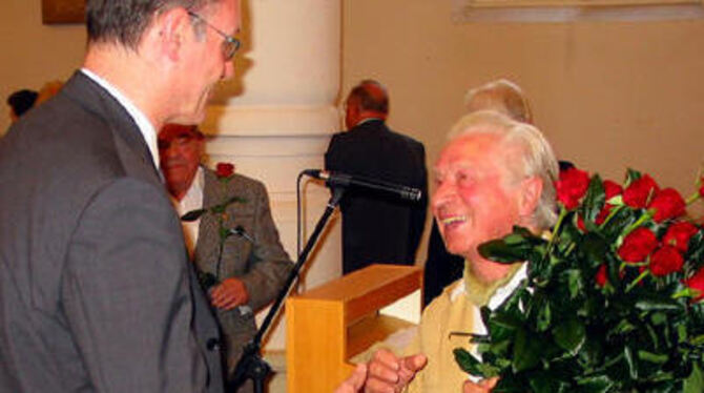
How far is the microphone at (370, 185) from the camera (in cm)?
270.1
